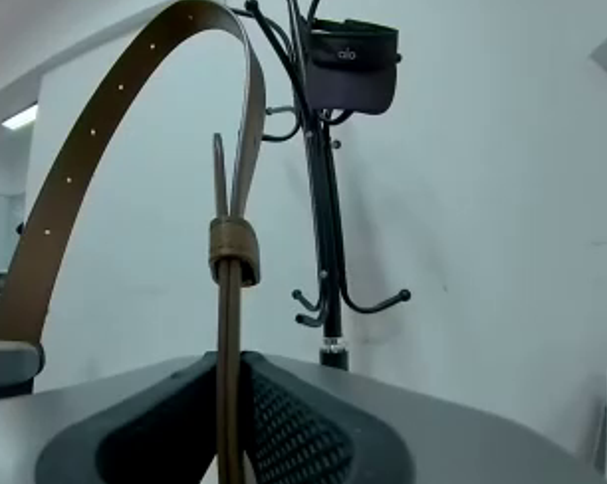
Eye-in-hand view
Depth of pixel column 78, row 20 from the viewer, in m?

0.917 m

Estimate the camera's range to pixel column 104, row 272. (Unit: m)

0.888 m

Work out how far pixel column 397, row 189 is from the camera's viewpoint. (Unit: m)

0.790 m

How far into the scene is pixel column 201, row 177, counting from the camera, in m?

0.857 m

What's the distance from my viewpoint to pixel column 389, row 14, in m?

0.807 m

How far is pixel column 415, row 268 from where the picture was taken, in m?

0.778 m

